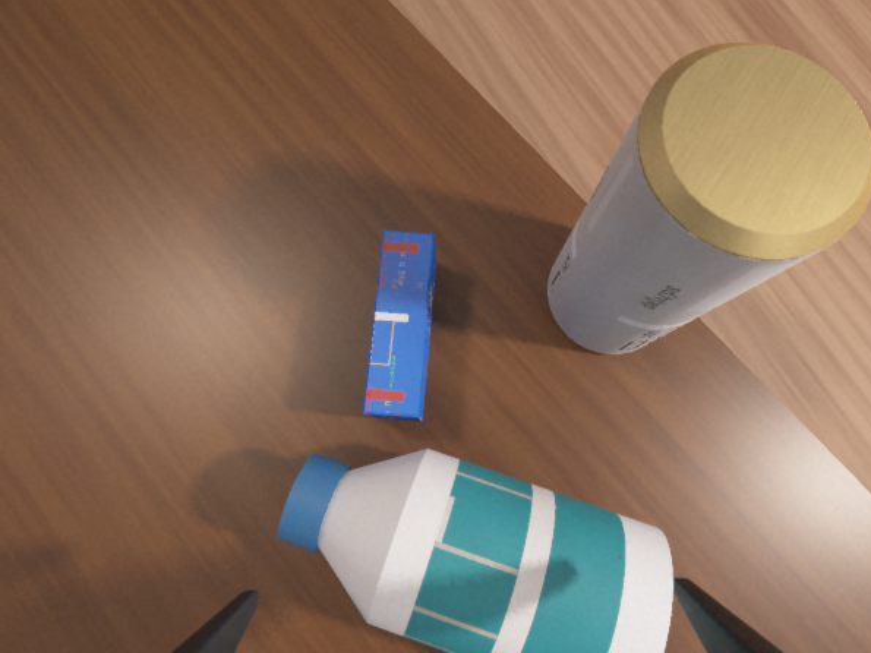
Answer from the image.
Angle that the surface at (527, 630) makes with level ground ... 19°
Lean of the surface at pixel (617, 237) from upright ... 0°
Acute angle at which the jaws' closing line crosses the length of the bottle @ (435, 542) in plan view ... 20°
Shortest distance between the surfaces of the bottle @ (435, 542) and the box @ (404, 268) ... 0.4 inches
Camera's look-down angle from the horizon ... 78°
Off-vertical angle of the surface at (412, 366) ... 89°
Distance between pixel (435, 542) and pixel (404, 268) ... 3.8 inches
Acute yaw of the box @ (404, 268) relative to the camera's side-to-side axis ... 85°
